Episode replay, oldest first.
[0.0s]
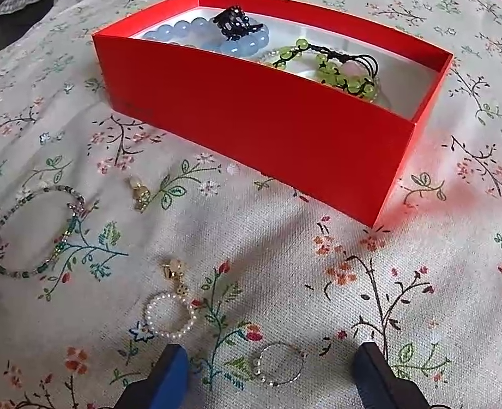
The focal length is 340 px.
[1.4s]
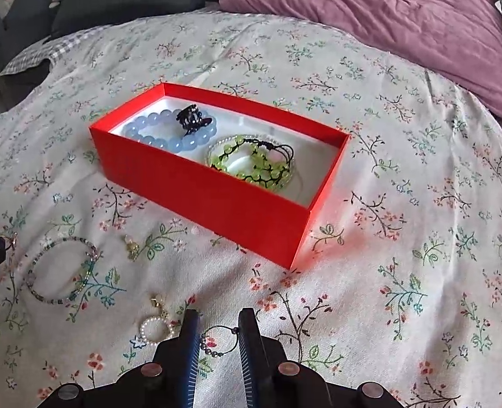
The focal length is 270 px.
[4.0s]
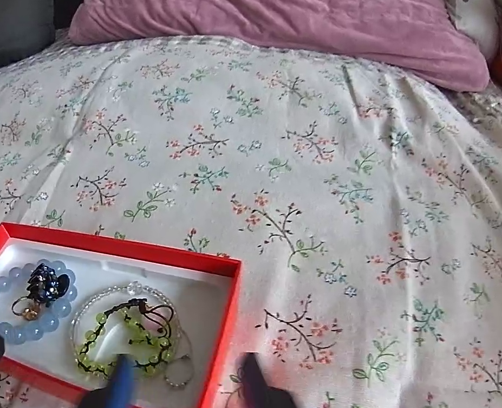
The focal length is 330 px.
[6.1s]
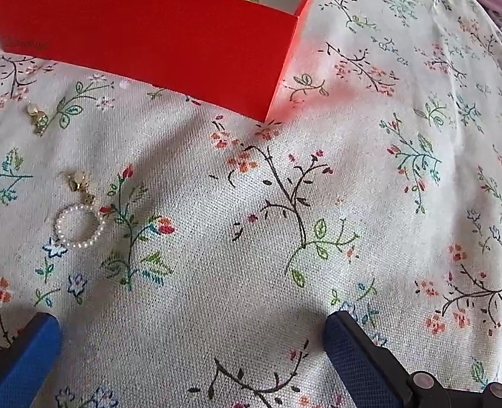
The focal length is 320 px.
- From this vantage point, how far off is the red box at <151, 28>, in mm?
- 116 millimeters
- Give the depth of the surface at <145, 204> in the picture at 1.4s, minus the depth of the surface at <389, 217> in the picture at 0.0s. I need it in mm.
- 62 millimeters
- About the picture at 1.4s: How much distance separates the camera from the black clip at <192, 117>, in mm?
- 198 millimeters
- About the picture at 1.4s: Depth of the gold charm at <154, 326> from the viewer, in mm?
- 148 millimeters
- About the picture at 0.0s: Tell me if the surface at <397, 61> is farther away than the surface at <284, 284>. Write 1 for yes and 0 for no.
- 1
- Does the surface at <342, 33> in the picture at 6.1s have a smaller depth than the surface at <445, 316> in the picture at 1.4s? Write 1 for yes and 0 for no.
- 0
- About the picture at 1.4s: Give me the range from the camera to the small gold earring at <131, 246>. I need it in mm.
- 183 millimeters
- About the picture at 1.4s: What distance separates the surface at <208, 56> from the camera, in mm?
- 389 millimeters
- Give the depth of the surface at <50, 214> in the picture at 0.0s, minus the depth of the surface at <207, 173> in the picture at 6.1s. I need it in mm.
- 35 millimeters
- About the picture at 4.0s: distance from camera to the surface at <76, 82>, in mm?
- 405 millimeters
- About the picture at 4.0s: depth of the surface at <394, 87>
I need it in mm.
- 413 millimeters
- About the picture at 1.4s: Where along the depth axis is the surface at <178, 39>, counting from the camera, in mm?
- 422 millimeters
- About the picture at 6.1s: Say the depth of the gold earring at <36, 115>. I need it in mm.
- 126 millimeters
